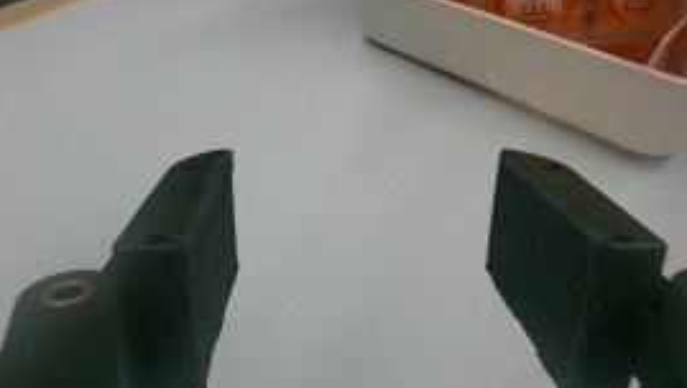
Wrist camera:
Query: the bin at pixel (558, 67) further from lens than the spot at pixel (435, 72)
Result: No.
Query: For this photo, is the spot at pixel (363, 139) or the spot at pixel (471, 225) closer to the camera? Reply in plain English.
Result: Going with the spot at pixel (471, 225).
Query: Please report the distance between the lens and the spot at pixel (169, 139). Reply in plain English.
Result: Around 30.1 cm.
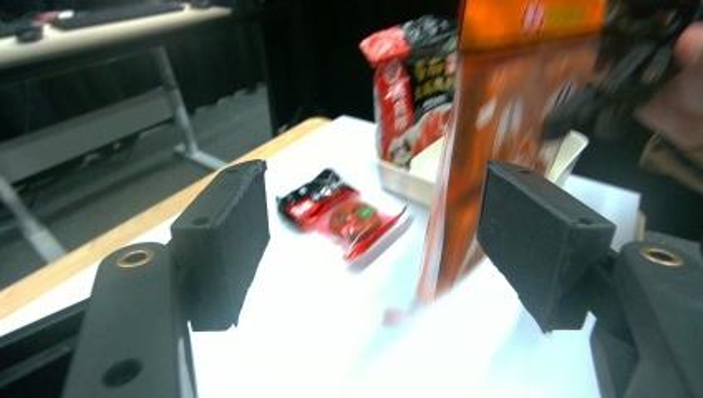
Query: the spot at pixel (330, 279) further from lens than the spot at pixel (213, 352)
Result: Yes.
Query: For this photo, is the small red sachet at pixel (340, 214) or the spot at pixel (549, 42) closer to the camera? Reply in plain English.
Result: Going with the spot at pixel (549, 42).
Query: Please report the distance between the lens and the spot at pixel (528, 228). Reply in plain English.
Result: Around 8.6 cm.
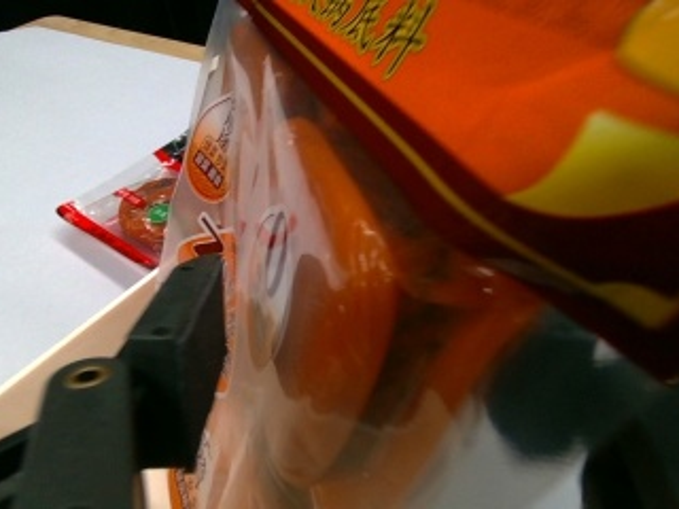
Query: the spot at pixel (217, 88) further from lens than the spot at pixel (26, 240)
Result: No.
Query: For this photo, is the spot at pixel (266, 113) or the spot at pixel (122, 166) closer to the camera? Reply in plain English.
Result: Going with the spot at pixel (266, 113).
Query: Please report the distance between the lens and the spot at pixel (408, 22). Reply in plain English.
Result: Around 7.1 cm.
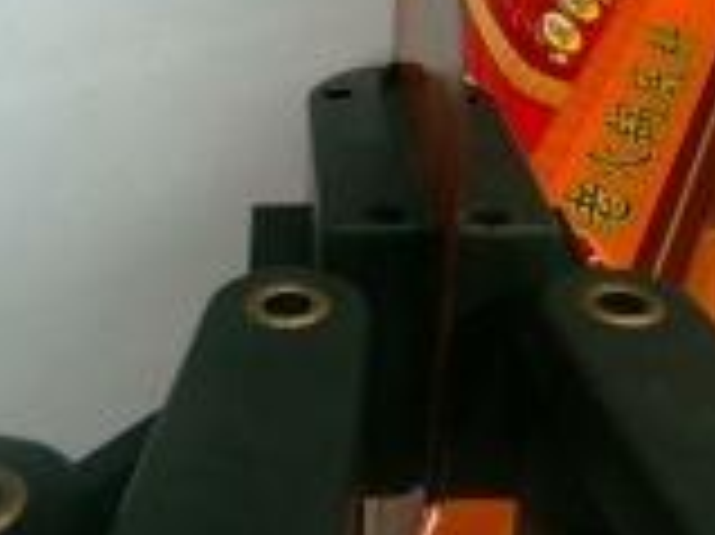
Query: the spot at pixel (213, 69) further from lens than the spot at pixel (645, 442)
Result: Yes.
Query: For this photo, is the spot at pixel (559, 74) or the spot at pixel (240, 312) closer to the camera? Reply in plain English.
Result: Going with the spot at pixel (240, 312).
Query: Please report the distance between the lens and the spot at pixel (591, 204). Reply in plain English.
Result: Around 15.0 cm.
